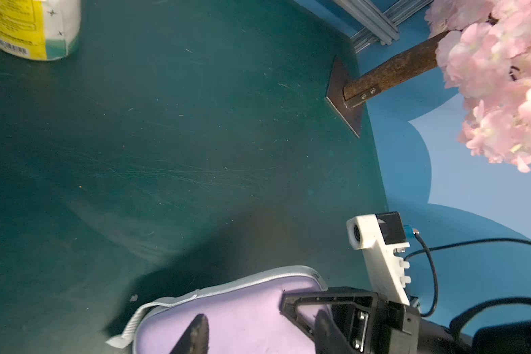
Under 7 centimetres from my fingertips to the grey pull strap at [124, 332]?
Answer:
No.
